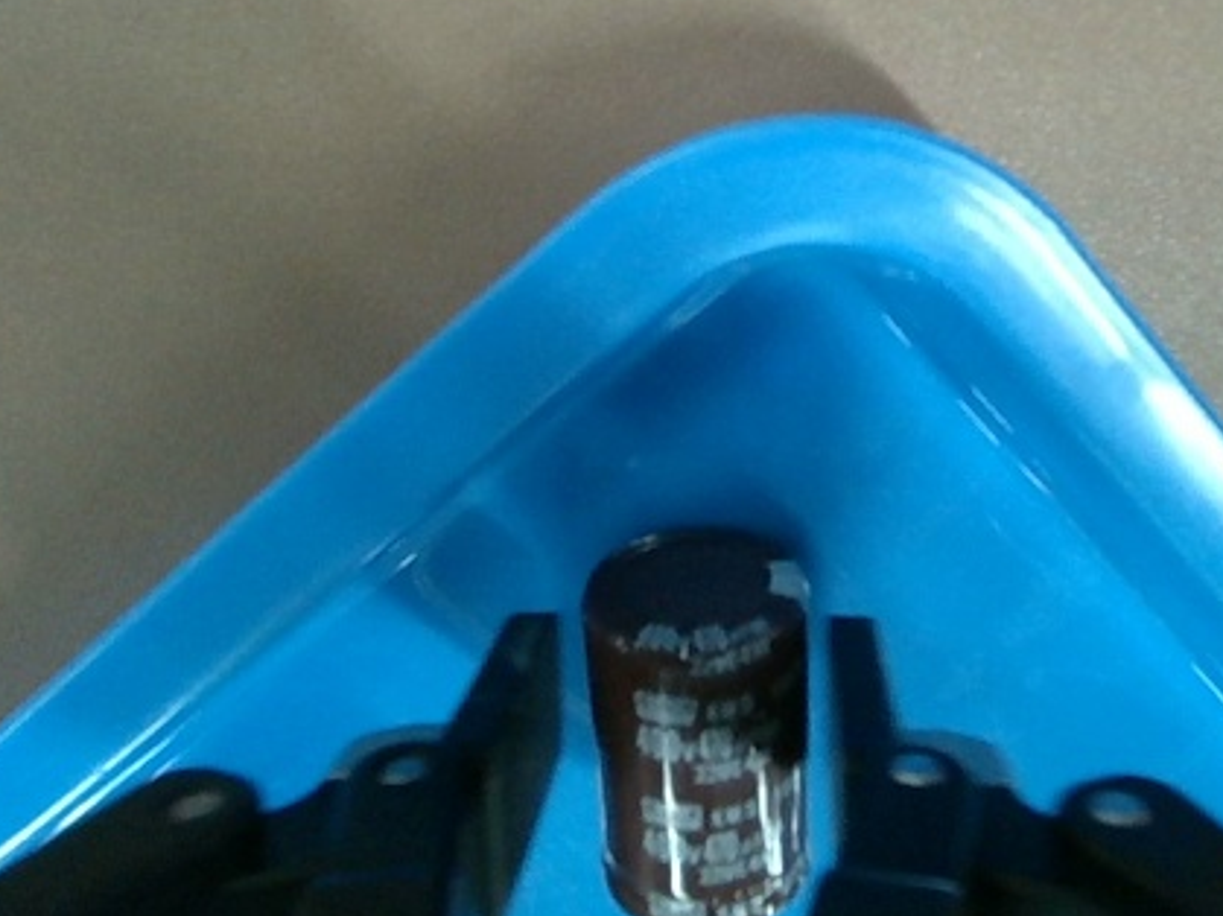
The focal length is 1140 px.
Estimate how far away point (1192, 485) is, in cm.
12.8
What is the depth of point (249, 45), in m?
0.140
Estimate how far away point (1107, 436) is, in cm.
12.6
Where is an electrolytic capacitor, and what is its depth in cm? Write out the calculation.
Pixel: (699, 736)
Edge pixels: (596, 733), (807, 733)
Size in the image = 807 - 596 = 211 px
True size ≈ 2.7 cm
Depth = focal length · true size / size in the image = 1140 · 2.7 / 211 = 14.6 cm
